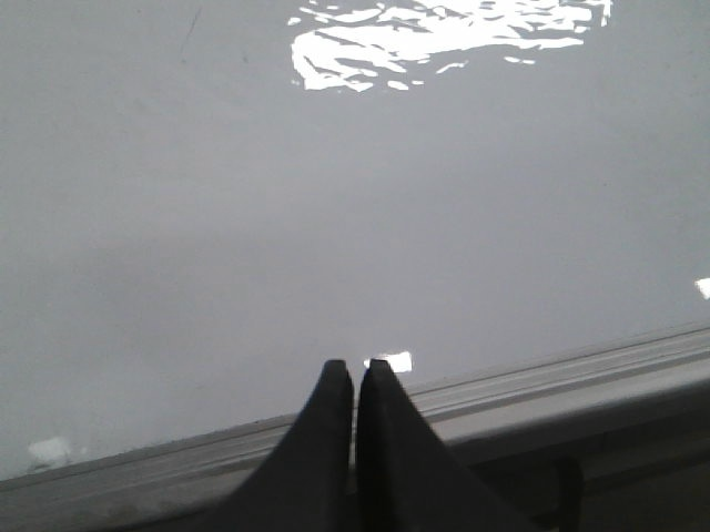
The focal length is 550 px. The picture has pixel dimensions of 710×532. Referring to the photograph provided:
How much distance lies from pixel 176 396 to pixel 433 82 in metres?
0.125

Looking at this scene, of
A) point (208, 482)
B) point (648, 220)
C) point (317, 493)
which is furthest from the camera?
point (648, 220)

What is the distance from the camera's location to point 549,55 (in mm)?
182

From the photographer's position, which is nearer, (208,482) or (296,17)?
(208,482)

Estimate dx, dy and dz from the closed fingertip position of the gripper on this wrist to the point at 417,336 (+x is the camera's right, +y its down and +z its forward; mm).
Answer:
(19, -5, 50)

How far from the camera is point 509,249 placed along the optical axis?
17.2 centimetres

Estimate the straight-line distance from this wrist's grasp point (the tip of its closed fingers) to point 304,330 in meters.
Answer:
0.051

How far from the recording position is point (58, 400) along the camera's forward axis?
15.8cm

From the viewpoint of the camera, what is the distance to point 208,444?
15.9 centimetres

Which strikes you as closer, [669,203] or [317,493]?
[317,493]

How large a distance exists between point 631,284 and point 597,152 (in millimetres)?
43

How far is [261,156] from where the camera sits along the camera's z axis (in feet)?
0.562

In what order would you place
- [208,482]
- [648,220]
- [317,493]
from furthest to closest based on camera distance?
[648,220], [208,482], [317,493]

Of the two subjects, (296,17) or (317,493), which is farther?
(296,17)

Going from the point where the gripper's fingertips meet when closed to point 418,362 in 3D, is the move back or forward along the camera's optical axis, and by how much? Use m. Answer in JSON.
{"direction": "forward", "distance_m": 0.049}

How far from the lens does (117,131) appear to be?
0.169m

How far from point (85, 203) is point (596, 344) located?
0.161 m

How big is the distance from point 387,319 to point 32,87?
130 mm

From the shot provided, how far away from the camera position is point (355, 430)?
0.102 meters

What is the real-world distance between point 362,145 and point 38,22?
108 mm

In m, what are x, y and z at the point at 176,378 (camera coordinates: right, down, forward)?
(-0.052, 0.039, 0.161)

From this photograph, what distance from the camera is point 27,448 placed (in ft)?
0.511

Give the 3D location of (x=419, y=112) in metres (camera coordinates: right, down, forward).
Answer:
(0.021, -0.042, 0.177)

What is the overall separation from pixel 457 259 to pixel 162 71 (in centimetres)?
11.0

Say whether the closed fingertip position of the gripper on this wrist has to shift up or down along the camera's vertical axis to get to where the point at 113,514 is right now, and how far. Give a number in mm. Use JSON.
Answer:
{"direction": "down", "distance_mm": 41}

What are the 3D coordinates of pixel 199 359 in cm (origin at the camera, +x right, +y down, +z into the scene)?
(-4.6, 3.4, 16.2)

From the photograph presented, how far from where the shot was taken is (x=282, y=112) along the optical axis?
17.4cm
